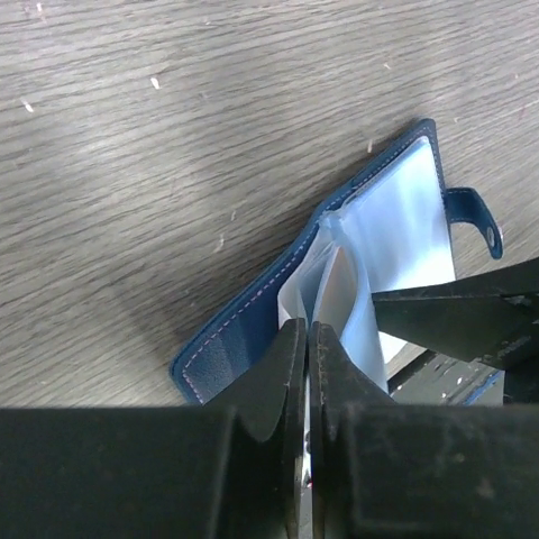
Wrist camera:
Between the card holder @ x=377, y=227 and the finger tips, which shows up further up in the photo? the card holder @ x=377, y=227
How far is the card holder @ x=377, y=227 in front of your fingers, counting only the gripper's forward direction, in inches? 2.5 inches
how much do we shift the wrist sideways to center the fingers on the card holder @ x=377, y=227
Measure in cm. right 3.1 centimeters
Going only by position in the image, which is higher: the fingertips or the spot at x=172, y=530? the fingertips
